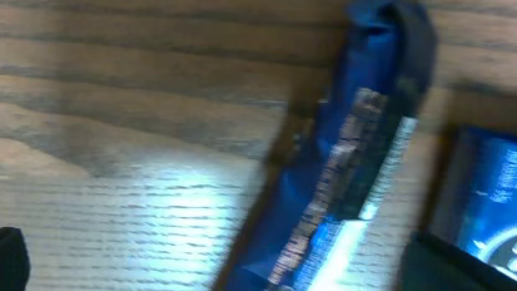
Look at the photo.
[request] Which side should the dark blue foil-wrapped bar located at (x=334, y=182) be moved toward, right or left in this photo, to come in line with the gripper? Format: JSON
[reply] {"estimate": "left"}
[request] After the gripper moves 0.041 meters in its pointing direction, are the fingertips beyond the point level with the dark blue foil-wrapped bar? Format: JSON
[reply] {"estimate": true}
